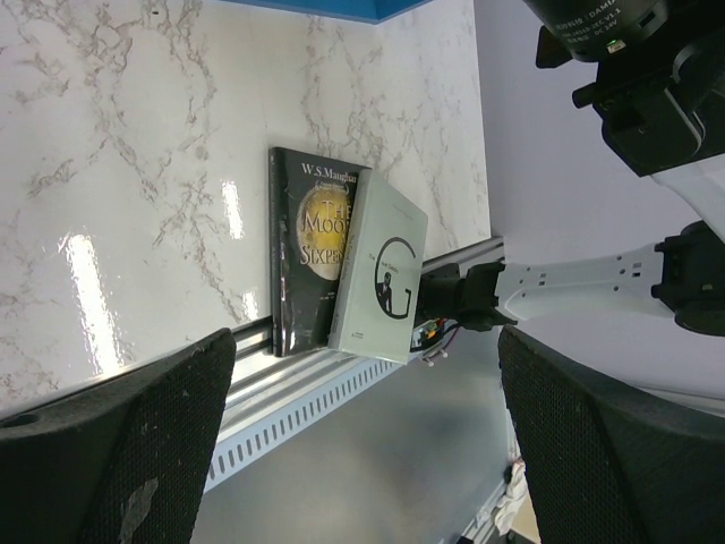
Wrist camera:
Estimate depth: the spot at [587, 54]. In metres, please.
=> The estimated depth of the spot at [587, 54] from the camera is 0.21 metres.
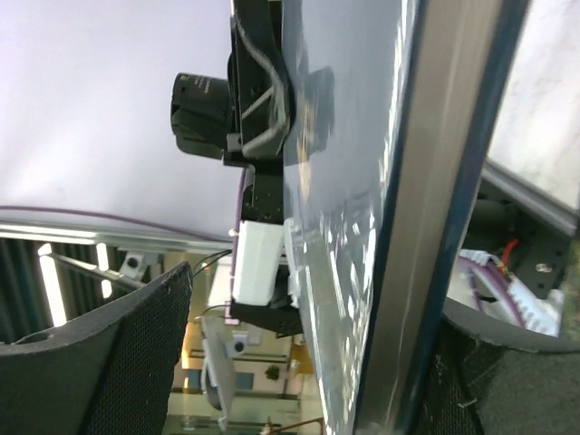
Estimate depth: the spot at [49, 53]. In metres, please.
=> The estimated depth of the spot at [49, 53] from the camera is 0.61 metres.
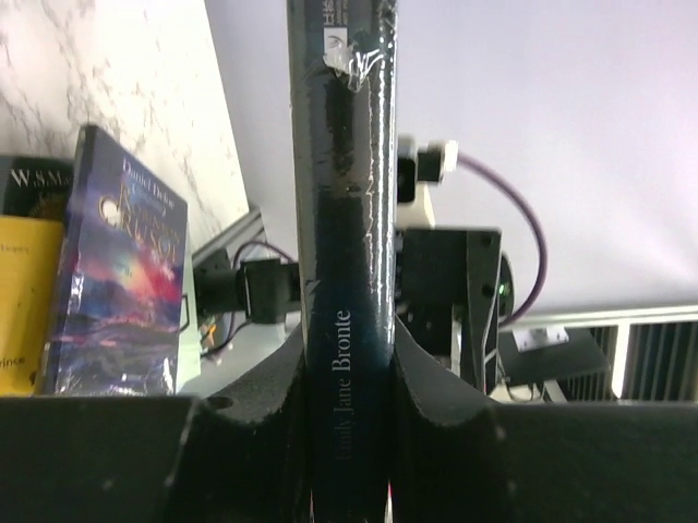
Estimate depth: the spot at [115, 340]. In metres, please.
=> The estimated depth of the spot at [115, 340] from the camera is 0.34 metres.
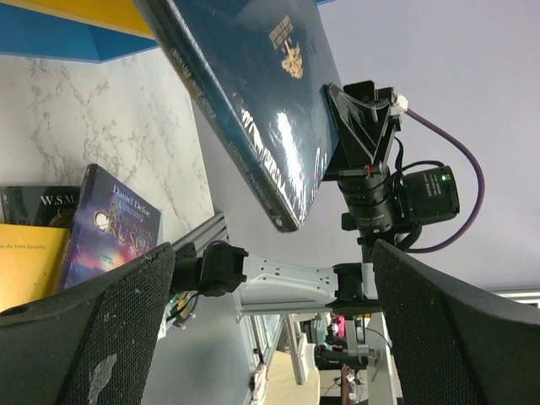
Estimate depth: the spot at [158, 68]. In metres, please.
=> The estimated depth of the spot at [158, 68] from the camera is 0.69 metres.
